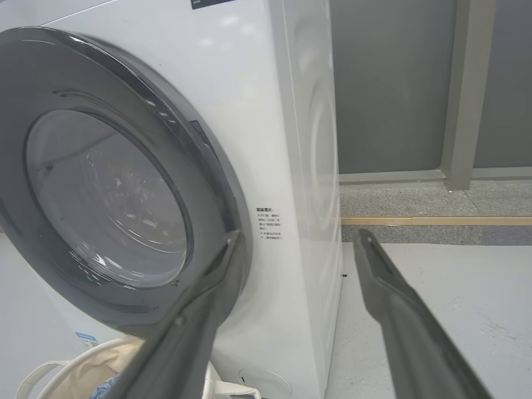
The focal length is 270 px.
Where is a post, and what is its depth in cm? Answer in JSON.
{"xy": [462, 94], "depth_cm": 97.4}
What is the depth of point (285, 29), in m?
0.29
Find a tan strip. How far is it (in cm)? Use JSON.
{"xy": [500, 220], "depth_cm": 91.8}
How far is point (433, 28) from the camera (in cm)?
97.6
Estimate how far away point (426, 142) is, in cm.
116.1
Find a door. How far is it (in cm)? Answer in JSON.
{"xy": [8, 182], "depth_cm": 43.4}
